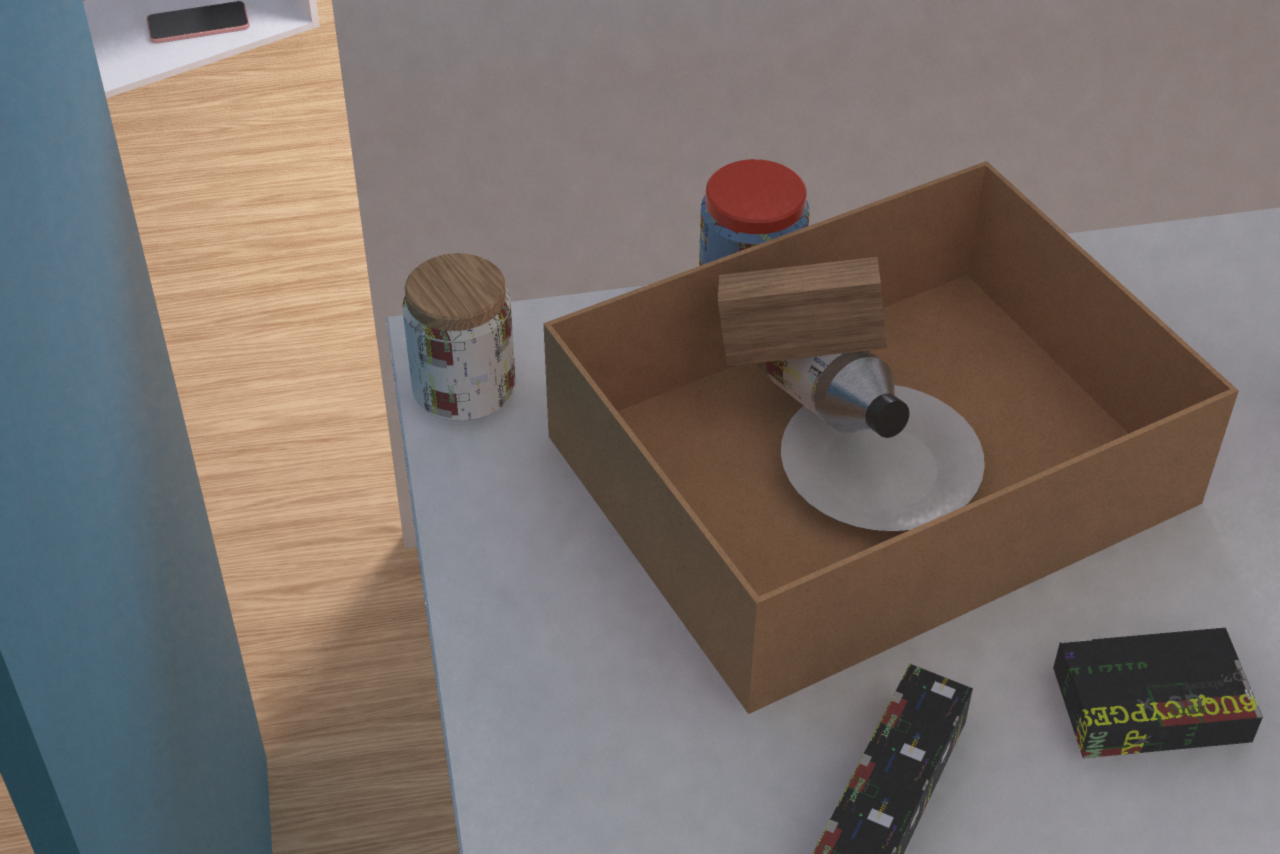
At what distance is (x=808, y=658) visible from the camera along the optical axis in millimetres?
1282

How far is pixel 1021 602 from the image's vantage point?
1.36 metres

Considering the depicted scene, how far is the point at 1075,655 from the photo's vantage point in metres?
1.29

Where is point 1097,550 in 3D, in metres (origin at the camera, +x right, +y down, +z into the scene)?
(0.336, 0.091, 1.390)

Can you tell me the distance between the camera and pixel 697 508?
1417 millimetres

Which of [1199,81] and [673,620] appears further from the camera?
[1199,81]

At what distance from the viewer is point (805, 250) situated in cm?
147.5

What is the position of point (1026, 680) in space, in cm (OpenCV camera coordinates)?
(26.8, 17.6, 131.1)

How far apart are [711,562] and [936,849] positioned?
9.23 inches

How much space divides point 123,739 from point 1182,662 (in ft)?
2.28

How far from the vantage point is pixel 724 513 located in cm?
141.4

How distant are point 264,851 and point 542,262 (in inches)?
25.29

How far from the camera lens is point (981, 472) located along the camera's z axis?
4.658 ft

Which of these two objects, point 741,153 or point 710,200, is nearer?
point 710,200

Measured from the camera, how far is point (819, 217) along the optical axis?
76.73 inches

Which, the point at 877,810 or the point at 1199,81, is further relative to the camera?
the point at 1199,81

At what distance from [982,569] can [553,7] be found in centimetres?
69.3
